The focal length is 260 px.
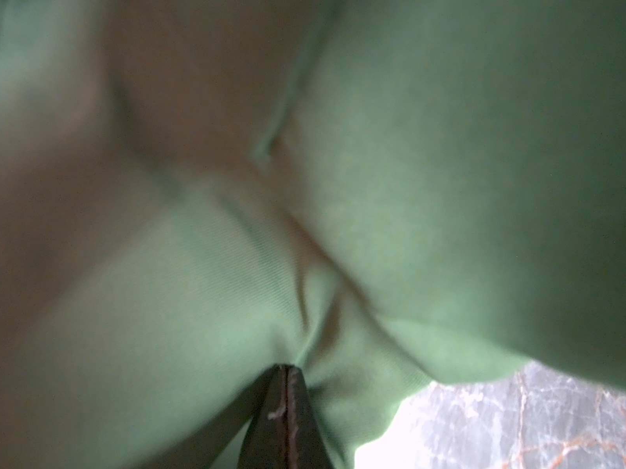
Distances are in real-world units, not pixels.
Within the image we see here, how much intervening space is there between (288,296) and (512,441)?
0.405ft

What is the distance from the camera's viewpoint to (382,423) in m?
0.10

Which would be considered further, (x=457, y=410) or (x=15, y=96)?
(x=457, y=410)

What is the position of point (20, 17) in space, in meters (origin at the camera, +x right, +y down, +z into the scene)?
(-0.111, -0.077, 0.088)

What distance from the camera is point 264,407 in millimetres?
74

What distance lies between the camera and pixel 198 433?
3.35 inches

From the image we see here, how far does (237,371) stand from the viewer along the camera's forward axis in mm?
93

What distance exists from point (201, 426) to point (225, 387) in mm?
13

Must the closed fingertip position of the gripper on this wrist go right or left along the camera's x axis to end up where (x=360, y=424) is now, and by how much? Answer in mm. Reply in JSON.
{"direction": "right", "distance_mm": 28}

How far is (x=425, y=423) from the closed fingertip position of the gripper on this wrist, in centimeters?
6.7

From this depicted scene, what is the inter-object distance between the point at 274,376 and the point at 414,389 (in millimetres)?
61

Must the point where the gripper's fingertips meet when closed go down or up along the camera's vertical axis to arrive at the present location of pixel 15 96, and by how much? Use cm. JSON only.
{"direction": "up", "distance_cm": 9.7}

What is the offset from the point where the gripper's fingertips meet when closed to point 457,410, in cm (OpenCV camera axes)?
(7.4, 2.3, 3.2)

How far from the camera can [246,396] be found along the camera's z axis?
9.2 centimetres

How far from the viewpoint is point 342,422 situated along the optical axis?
10.0 cm

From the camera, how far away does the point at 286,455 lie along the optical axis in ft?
0.20

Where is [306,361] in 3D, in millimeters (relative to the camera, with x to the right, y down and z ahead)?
(-3, 45, 102)

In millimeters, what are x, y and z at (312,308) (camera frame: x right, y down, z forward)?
(-1, 27, 105)

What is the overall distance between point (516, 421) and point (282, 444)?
0.13 meters

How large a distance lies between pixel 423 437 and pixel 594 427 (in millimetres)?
103

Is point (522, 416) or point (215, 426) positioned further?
point (522, 416)

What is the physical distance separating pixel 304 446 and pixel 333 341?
44 mm

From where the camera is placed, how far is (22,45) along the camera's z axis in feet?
0.29

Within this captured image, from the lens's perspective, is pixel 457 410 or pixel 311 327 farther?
pixel 457 410

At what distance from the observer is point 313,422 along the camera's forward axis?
7.0 centimetres
